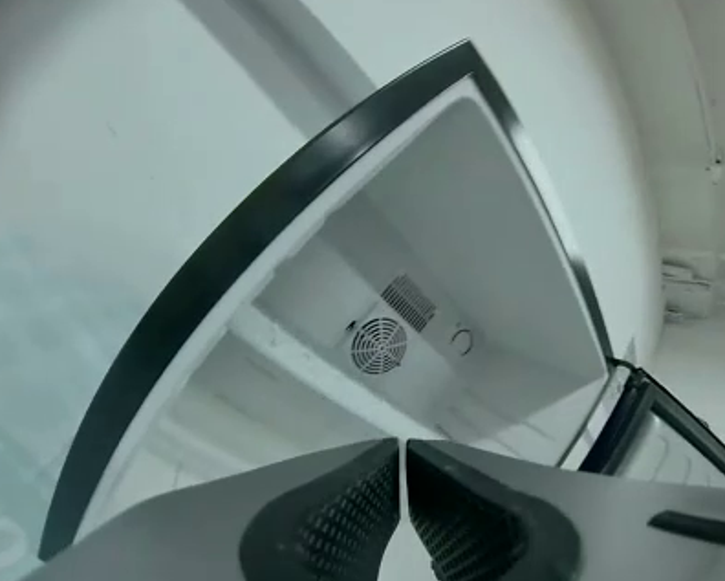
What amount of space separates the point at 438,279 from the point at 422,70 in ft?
0.927

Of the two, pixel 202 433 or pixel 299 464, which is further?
pixel 202 433

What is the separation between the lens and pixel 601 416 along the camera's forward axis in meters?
0.238

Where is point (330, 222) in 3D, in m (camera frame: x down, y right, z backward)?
(-0.080, -0.039, -0.328)

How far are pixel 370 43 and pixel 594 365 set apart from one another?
755mm

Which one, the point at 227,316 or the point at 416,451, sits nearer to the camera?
the point at 416,451

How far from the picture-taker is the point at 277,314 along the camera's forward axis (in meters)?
0.323

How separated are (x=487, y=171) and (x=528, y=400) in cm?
30.7

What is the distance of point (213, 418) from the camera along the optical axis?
30.8cm

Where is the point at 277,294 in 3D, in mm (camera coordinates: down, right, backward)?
(4, -99, -321)

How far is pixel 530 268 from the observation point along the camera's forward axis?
8.78 inches

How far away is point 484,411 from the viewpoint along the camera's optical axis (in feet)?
1.177

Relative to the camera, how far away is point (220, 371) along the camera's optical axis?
309 millimetres

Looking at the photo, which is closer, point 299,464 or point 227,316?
point 299,464

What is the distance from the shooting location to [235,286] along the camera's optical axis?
119 mm

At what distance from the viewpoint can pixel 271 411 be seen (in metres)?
0.335

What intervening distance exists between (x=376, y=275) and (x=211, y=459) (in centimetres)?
30.8

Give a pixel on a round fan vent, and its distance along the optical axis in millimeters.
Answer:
(374, 345), 360 millimeters
